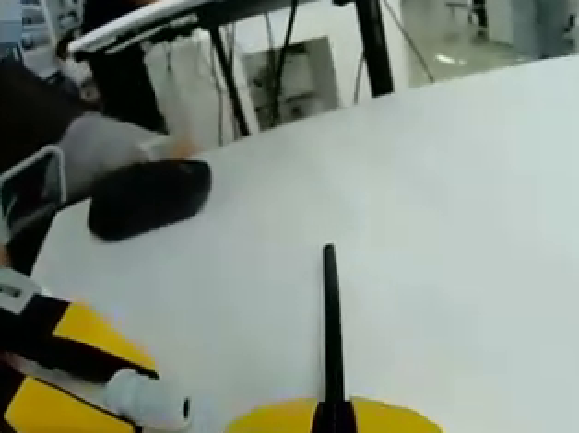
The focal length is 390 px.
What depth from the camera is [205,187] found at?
26.2 cm

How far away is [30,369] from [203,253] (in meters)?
0.121

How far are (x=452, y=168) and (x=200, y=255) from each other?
165 mm

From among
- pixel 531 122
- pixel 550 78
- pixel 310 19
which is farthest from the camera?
pixel 310 19

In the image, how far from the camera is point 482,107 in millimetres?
306

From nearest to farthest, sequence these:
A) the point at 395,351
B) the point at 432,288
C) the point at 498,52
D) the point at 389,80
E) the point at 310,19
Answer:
the point at 395,351
the point at 432,288
the point at 389,80
the point at 310,19
the point at 498,52

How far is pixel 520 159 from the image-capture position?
0.737 ft

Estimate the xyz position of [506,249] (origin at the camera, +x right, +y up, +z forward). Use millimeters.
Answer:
(102, -16, 165)

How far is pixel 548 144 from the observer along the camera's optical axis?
231mm

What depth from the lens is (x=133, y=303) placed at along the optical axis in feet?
0.645

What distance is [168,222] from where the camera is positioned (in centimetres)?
25.6

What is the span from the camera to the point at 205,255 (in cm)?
21.9

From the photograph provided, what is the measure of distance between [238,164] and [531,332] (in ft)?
0.802

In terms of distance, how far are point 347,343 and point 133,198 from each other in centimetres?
18.3

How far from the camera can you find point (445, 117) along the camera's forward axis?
0.303 meters

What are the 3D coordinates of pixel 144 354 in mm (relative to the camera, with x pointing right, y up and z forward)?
(-57, -54, 140)

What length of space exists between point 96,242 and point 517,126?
0.332 meters

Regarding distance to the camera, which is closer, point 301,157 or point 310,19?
point 301,157

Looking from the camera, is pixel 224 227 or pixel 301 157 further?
pixel 301 157

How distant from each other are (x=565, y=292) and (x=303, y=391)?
11.6 centimetres

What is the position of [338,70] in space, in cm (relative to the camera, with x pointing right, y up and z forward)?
(23.5, 72.1, 182.8)

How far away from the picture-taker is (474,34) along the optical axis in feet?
12.633

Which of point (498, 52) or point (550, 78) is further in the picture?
point (498, 52)
